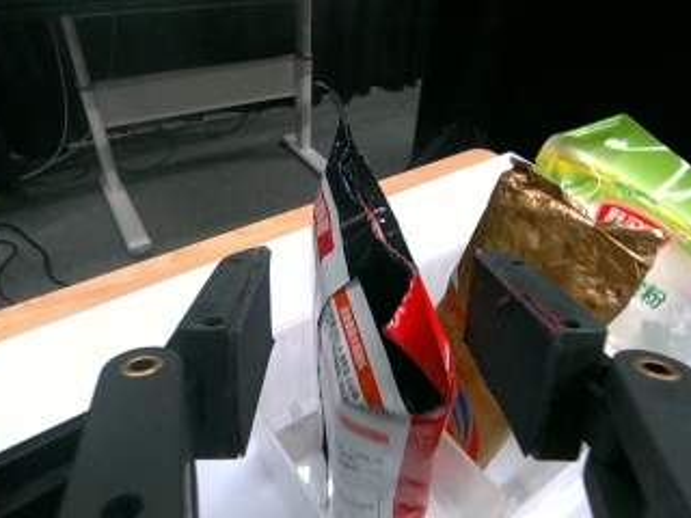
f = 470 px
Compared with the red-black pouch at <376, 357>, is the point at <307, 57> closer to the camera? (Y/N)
N

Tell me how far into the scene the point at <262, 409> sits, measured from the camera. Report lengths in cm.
28.8 cm

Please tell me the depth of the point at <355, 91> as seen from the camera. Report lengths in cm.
226.0 cm

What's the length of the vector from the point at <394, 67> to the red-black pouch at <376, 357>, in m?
2.345 m

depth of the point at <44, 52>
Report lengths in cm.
153.3 cm

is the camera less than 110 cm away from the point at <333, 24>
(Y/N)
N

